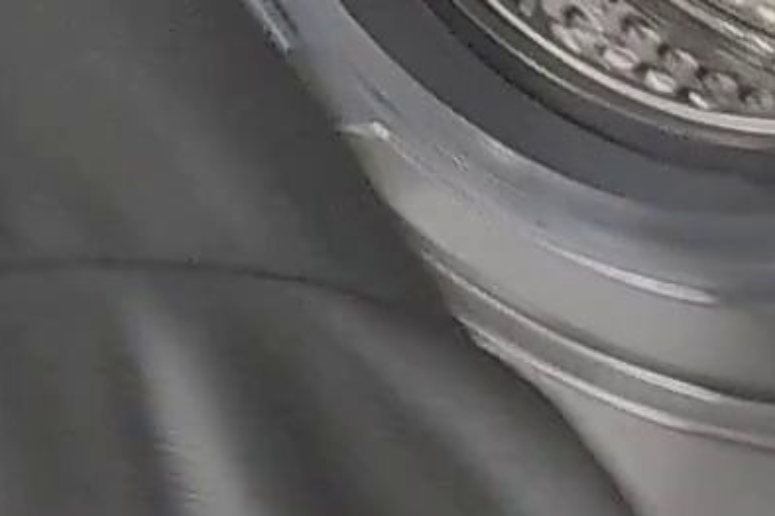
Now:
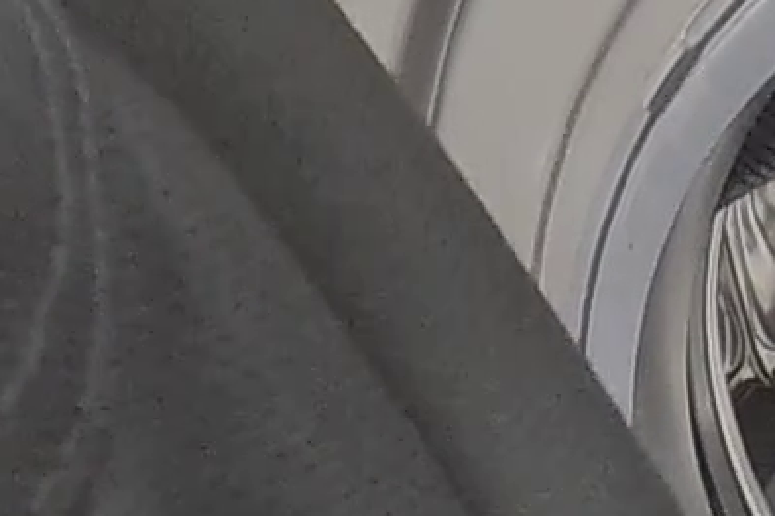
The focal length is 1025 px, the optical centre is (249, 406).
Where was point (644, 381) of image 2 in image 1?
out of view
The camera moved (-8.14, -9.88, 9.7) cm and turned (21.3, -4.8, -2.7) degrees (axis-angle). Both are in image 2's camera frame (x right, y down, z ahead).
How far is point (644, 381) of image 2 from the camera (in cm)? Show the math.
Same point in image 1: out of view, so can't triangulate
Estimated depth: about 28.2 cm
